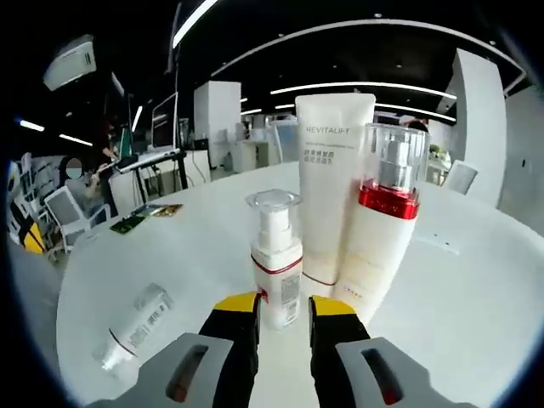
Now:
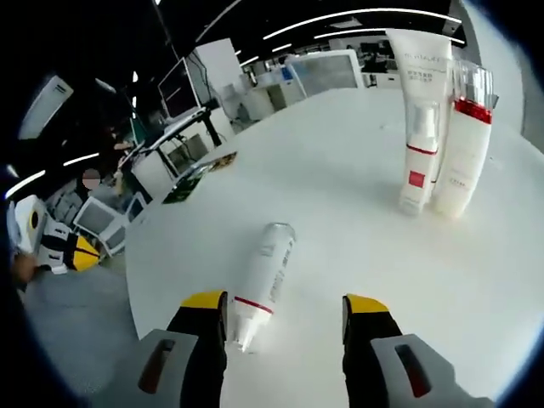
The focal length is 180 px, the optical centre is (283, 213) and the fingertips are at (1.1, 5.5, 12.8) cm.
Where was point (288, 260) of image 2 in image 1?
[156, 321]
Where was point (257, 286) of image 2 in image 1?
[122, 329]
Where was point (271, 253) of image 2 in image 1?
[141, 309]
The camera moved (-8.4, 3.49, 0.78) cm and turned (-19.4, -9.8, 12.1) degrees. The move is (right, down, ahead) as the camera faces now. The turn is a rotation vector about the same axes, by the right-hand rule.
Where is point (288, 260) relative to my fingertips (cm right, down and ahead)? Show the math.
Same point in image 1: (156, 321)
Lens distortion: too large to triangulate
Depth by eye ≈ 17.3 cm
Right of the camera ≈ 0.5 cm
Down from the camera ≈ 4.7 cm
From the fingertips = (right, down, depth) − fingertips = (0.5, 4.7, 17.3) − (1.1, 5.5, 12.8) = (-0.6, -0.8, 4.5) cm
Between the fingers? no
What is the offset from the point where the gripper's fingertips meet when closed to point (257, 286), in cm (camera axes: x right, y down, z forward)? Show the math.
Same point in image 1: (122, 329)
Lens distortion: too large to triangulate
Depth by eye ≈ 13.4 cm
Right of the camera ≈ -2.1 cm
Down from the camera ≈ 5.9 cm
From the fingertips = (right, down, depth) − fingertips = (-2.1, 5.9, 13.4) − (1.1, 5.5, 12.8) = (-3.2, 0.4, 0.6) cm
Between the fingers? maybe
